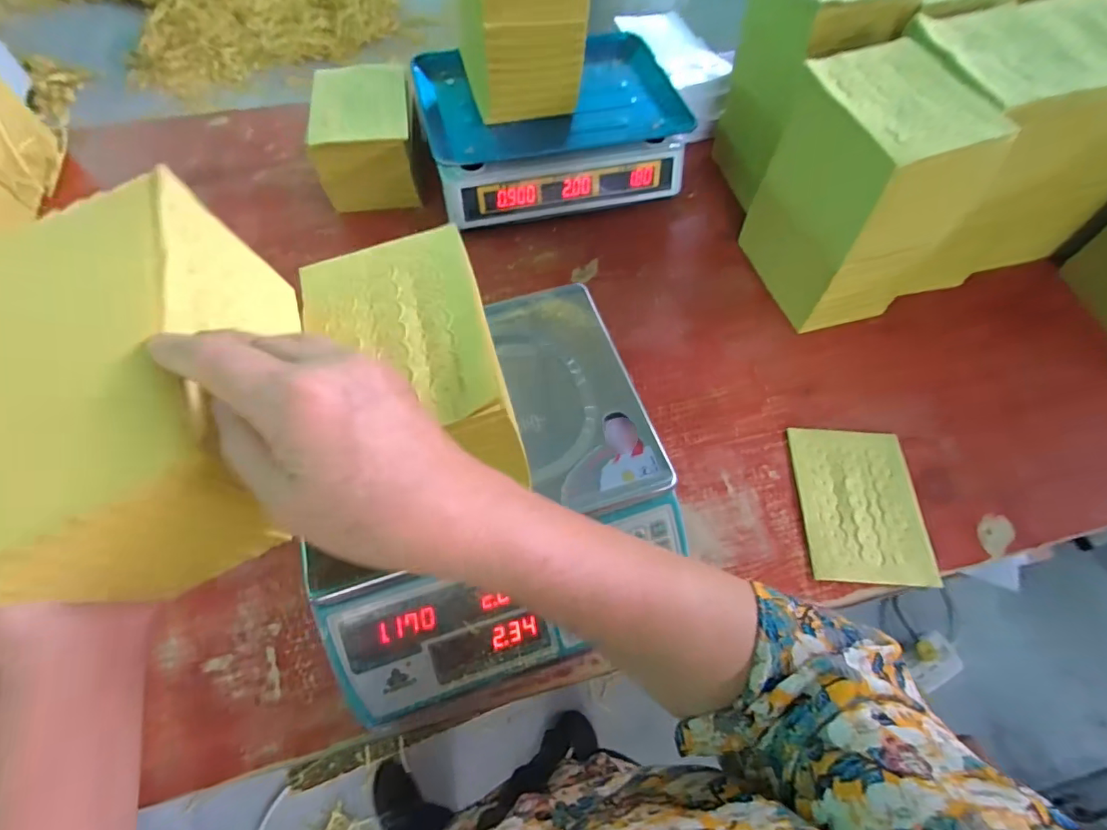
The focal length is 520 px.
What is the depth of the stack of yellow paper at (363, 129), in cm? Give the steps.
Opposite edges: (363, 63), (363, 211)
Real span: about 19.5 cm
Span in pixels = 211 - 63 = 148 px
Distance from the camera = focal length * real span / span in pixels = 520 * 19.5 / 148 = 68.5 cm
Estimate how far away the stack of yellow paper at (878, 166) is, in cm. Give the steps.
Opposite edges: (949, 70), (762, 282)
Real span: about 31.0 cm
Span in pixels = sqrt((949 - 762)^2 + (282 - 70)^2) = 283 px
Distance from the camera = focal length * real span / span in pixels = 520 * 31.0 / 283 = 57.0 cm
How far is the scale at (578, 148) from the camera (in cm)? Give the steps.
Opposite edges: (427, 144), (688, 107)
Real span: about 35.9 cm
Span in pixels = sqrt((688 - 427)^2 + (144 - 107)^2) = 264 px
Distance from the camera = focal length * real span / span in pixels = 520 * 35.9 / 264 = 70.7 cm
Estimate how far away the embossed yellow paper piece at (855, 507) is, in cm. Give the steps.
Opposite edges: (863, 432), (863, 584)
Real span: about 15.4 cm
Span in pixels = 584 - 432 = 152 px
Distance from the camera = focal length * real span / span in pixels = 520 * 15.4 / 152 = 52.7 cm
